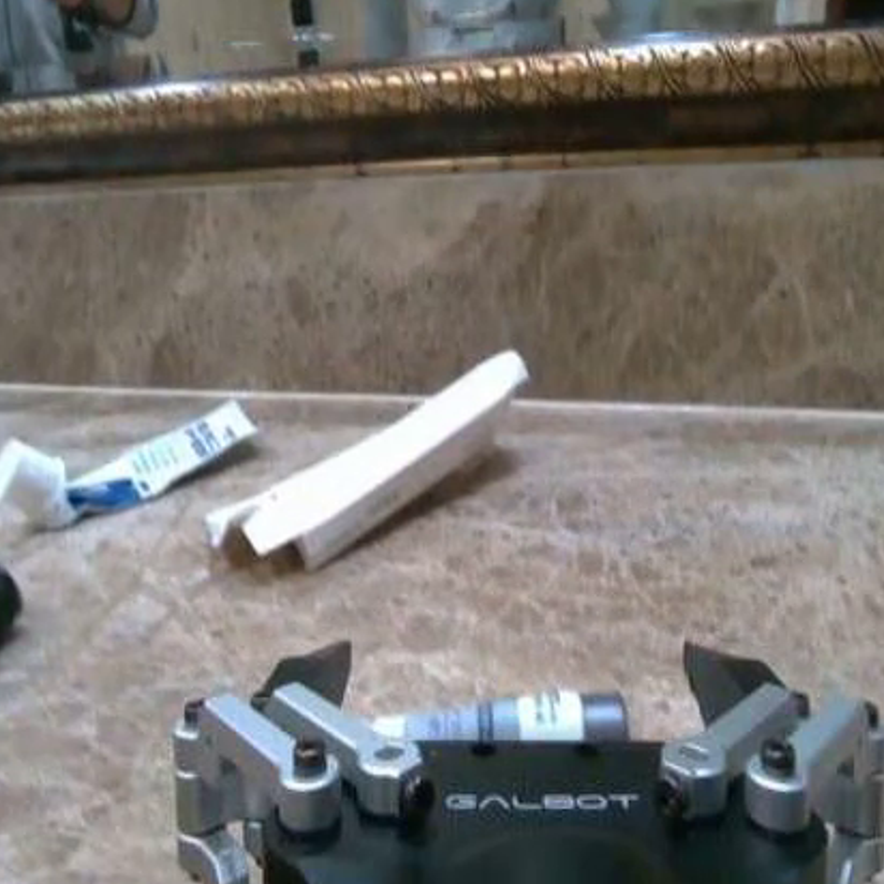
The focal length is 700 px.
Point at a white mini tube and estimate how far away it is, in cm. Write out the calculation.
Location: (350, 492)
Opposite edges: (252, 547), (505, 407)
Apparent size = sqrt((505 - 252)**2 + (547 - 407)**2) = 289 px
Actual size ~ 14.8 cm
Distance = focal length * actual size / apparent size = 700 * 14.8 / 289 = 35.8 cm
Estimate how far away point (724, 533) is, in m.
0.345
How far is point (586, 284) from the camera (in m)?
0.476
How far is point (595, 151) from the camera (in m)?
0.455
